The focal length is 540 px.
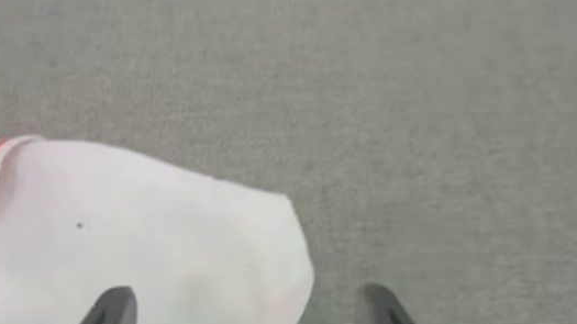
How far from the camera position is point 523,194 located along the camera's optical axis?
0.677ft

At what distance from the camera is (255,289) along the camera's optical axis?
0.491 ft

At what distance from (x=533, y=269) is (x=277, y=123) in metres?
0.106

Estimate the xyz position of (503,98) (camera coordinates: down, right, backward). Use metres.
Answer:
(-0.025, 0.087, -0.234)

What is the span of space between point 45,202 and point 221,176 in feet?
0.230

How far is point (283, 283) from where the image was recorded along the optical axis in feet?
0.493

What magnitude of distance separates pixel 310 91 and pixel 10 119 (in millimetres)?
127

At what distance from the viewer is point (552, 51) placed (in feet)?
0.831

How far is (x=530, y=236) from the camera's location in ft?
0.645

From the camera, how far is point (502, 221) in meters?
0.200

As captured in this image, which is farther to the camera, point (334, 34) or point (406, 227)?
point (334, 34)

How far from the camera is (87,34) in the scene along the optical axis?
25.5 centimetres

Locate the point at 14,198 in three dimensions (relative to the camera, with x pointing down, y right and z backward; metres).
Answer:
(0.011, -0.080, -0.152)

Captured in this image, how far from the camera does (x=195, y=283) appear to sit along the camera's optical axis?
0.149 metres

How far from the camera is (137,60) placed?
24.3 cm

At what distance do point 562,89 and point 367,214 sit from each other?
0.345 ft

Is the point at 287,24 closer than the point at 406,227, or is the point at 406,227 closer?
the point at 406,227

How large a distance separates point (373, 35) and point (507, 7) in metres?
0.068

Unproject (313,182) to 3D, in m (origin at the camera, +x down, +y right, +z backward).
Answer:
(0.008, 0.009, -0.205)

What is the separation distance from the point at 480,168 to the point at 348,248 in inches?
2.42
